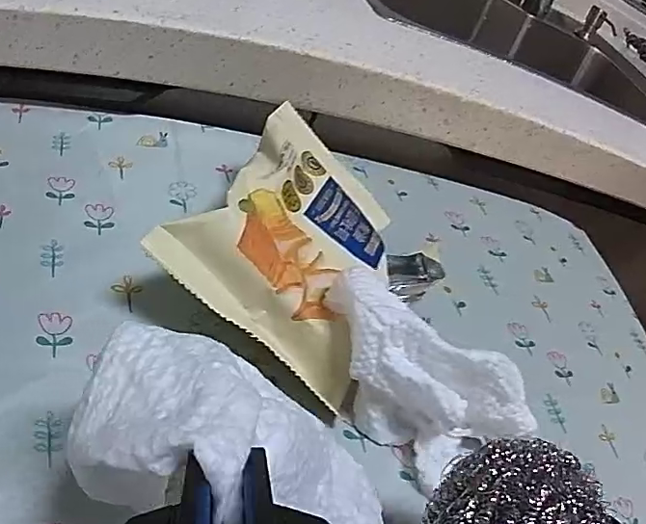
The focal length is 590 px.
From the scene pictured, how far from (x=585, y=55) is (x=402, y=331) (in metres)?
0.86

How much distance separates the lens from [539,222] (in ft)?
1.48

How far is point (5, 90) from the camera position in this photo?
12.98 inches

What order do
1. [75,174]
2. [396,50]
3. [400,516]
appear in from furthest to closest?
1. [396,50]
2. [75,174]
3. [400,516]

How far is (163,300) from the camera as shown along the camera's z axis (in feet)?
0.87

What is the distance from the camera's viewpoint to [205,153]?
0.36 metres

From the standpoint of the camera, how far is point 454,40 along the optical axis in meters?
0.48

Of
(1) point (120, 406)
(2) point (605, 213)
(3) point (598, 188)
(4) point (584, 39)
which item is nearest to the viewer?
(1) point (120, 406)

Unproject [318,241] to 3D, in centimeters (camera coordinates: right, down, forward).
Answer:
(-0.2, -1.0, 28.5)

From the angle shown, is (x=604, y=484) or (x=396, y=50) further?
(x=396, y=50)

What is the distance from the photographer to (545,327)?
35.4cm

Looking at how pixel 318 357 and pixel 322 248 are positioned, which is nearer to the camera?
pixel 318 357

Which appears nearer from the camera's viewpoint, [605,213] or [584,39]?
[605,213]

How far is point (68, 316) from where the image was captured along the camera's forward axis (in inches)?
9.48

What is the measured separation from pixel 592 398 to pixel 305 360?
0.19 metres

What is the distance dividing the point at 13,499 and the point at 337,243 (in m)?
0.19

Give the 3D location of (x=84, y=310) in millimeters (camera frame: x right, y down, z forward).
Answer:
(-104, 21, 245)

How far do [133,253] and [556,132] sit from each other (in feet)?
1.08

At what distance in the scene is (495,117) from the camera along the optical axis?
0.41 metres

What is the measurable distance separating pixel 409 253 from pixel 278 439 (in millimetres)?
234

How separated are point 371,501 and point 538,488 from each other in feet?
0.18

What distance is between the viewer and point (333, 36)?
15.33 inches

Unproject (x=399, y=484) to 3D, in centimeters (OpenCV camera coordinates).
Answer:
(3.5, 9.3, 23.8)
